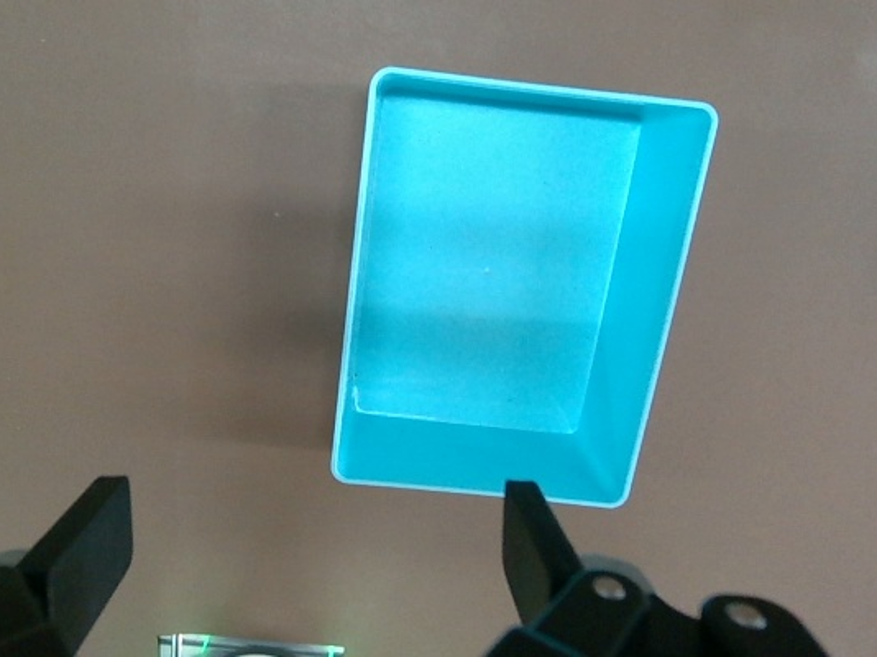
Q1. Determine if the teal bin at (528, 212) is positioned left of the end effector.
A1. Nope.

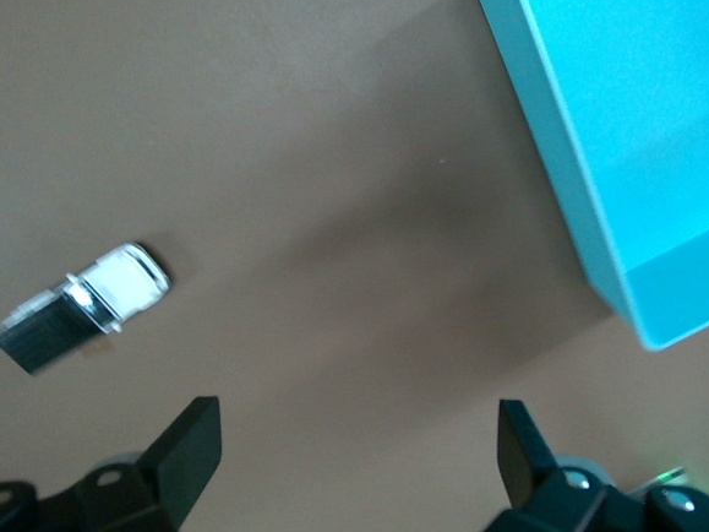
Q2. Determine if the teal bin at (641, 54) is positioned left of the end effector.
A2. Nope.

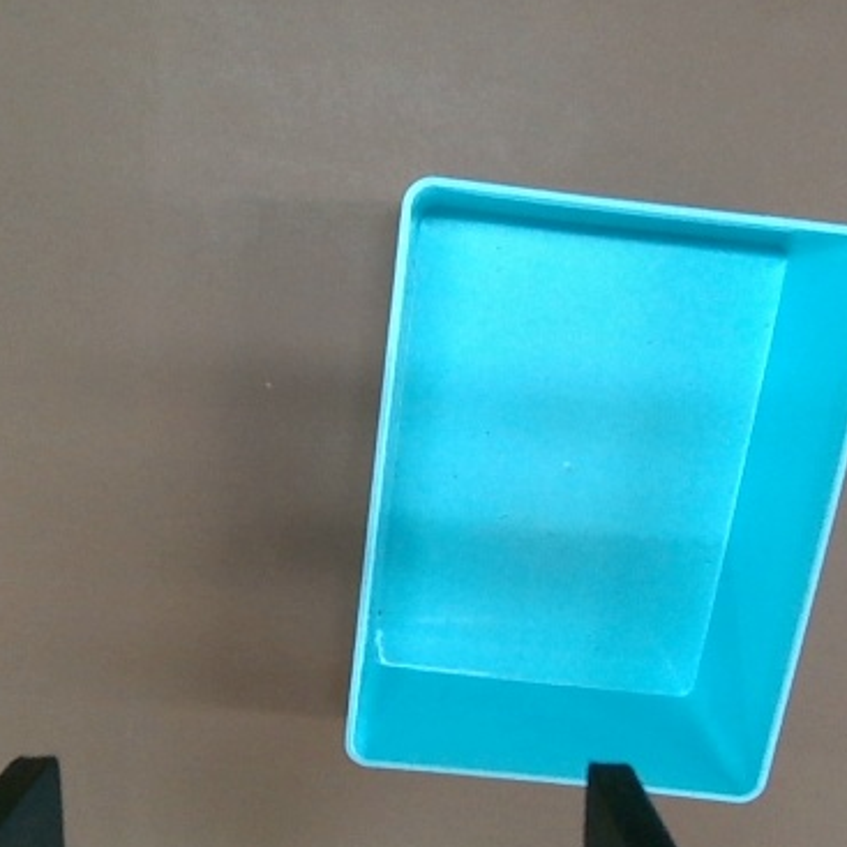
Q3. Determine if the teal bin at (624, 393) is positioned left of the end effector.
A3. Nope.

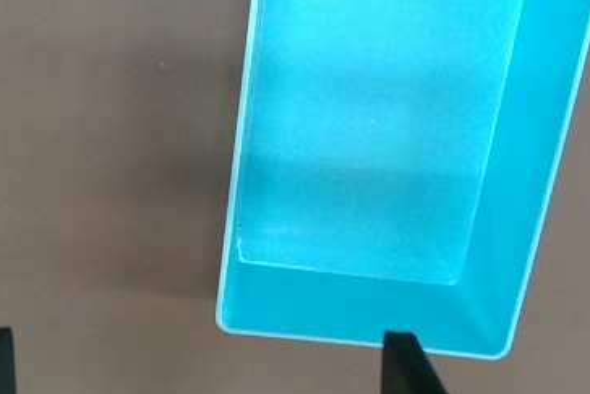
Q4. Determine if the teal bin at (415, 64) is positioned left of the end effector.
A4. Nope.

